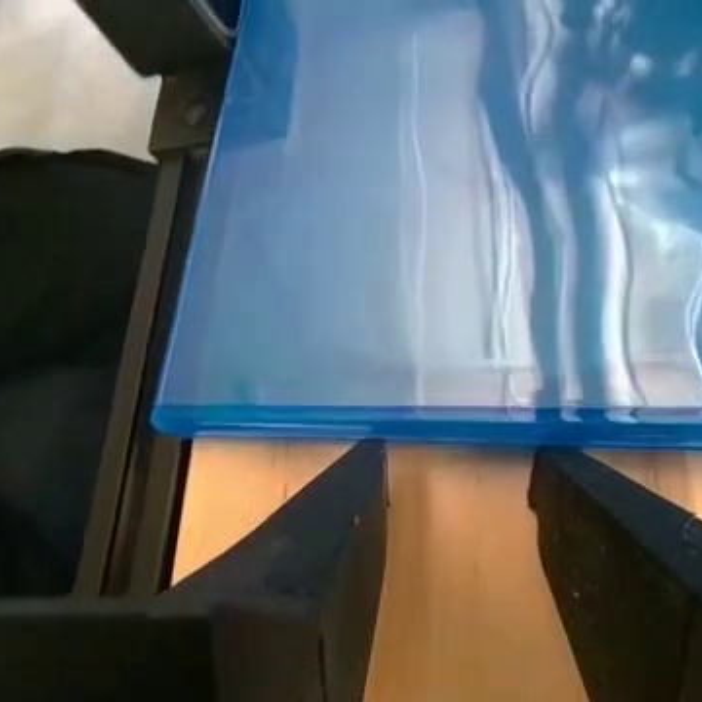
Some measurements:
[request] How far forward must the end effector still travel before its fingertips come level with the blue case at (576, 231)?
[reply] 0.020 metres.
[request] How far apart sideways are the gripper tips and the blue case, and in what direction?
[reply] 0.021 metres to the right.
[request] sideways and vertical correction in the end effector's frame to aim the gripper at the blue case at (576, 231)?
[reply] 0.021 metres to the right, 0.036 metres up.
